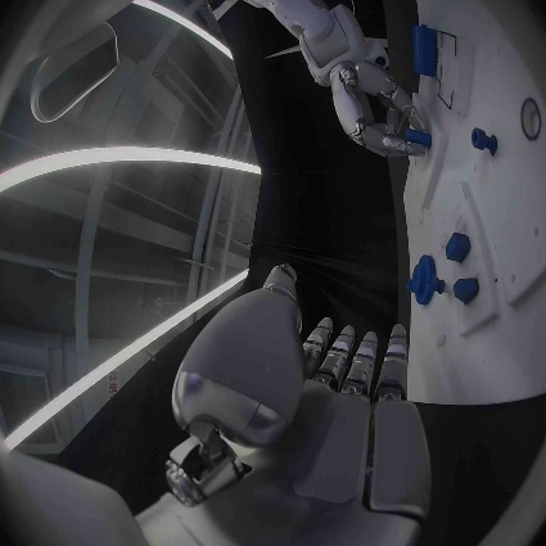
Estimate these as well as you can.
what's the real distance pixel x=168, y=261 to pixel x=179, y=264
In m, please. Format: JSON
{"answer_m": 0.16}
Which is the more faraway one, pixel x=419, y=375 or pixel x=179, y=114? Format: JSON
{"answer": "pixel x=179, y=114"}
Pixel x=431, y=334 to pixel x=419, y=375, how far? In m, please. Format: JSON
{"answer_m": 0.05}
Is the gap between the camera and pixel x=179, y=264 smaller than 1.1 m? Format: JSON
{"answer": false}
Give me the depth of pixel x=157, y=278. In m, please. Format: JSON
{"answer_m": 2.10}
